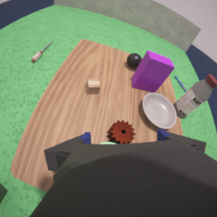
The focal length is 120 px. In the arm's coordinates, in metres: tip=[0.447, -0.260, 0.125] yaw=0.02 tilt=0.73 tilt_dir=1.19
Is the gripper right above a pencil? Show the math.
Pencil: pixel (180, 84)
Where the gripper would land, going straight down: (111, 149)
Error right in the picture: about 0.243 m
Error up in the picture: about 0.210 m
Picture right, in the arm's axes = (cos(yaw), sin(yaw)) = (cos(0.02), sin(0.02)) = (1.000, 0.020)
Picture up, in the arm's axes = (-sin(yaw), cos(yaw)) = (-0.020, 1.000)
Move = error right * picture right + error up * picture up = 0.243 * (1.000, 0.020) + 0.210 * (-0.020, 1.000) = (0.239, 0.215) m
Target = tip + move = (0.447, -0.260) + (0.239, 0.215) = (0.686, -0.045) m
Distance to move = sqrt(0.239^2 + 0.215^2) = 0.321 m
Lined up (within 0.02 m)? 0.321 >= 0.02, so no
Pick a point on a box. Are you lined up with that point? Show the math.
Box: pixel (152, 72)
Where the gripper would land, going straight down: (111, 149)
Error right in the picture: about 0.078 m
Error up in the picture: about 0.147 m
Picture right, in the arm's axes = (cos(yaw), sin(yaw)) = (cos(0.02), sin(0.02)) = (1.000, 0.020)
Picture up, in the arm's axes = (-sin(yaw), cos(yaw)) = (-0.020, 1.000)
Move = error right * picture right + error up * picture up = 0.078 * (1.000, 0.020) + 0.147 * (-0.020, 1.000) = (0.075, 0.149) m
Target = tip + move = (0.447, -0.260) + (0.075, 0.149) = (0.522, -0.111) m
Distance to move = sqrt(0.075^2 + 0.149^2) = 0.167 m
Lined up (within 0.02 m)? 0.167 >= 0.02, so no
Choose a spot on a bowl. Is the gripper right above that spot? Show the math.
Bowl: pixel (159, 110)
Where the gripper would land, going straight down: (111, 149)
Error right in the picture: about 0.118 m
Error up in the picture: about 0.093 m
Picture right, in the arm's axes = (cos(yaw), sin(yaw)) = (cos(0.02), sin(0.02)) = (1.000, 0.020)
Picture up, in the arm's axes = (-sin(yaw), cos(yaw)) = (-0.020, 1.000)
Move = error right * picture right + error up * picture up = 0.118 * (1.000, 0.020) + 0.093 * (-0.020, 1.000) = (0.116, 0.095) m
Target = tip + move = (0.447, -0.260) + (0.116, 0.095) = (0.563, -0.165) m
Distance to move = sqrt(0.116^2 + 0.095^2) = 0.150 m
Lined up (within 0.02 m)? 0.150 >= 0.02, so no
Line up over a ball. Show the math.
Ball: pixel (133, 60)
Where the gripper would land, going straight down: (111, 149)
Error right in the picture: about 0.057 m
Error up in the picture: about 0.215 m
Picture right, in the arm's axes = (cos(yaw), sin(yaw)) = (cos(0.02), sin(0.02)) = (1.000, 0.020)
Picture up, in the arm's axes = (-sin(yaw), cos(yaw)) = (-0.020, 1.000)
Move = error right * picture right + error up * picture up = 0.057 * (1.000, 0.020) + 0.215 * (-0.020, 1.000) = (0.053, 0.216) m
Target = tip + move = (0.447, -0.260) + (0.053, 0.216) = (0.500, -0.044) m
Distance to move = sqrt(0.053^2 + 0.216^2) = 0.222 m
Lined up before moving (within 0.02 m)? 0.222 >= 0.02, so no
